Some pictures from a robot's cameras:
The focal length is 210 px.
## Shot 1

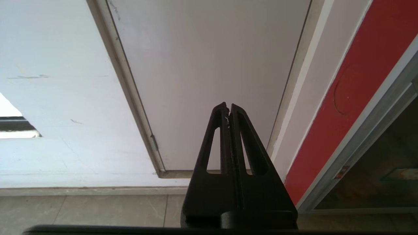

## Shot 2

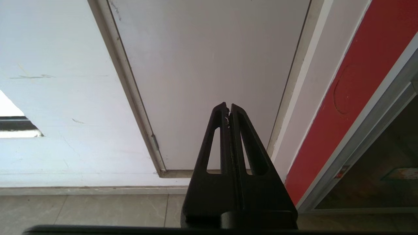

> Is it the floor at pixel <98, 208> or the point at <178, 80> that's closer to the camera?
That would be the point at <178, 80>.
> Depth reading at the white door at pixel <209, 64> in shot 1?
59.1cm or so.
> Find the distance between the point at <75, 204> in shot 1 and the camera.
Roughly 102.1cm from the viewpoint.
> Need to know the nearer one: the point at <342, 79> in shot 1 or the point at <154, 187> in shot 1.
the point at <342, 79> in shot 1
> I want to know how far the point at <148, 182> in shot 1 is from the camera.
Looks like 100.8cm.
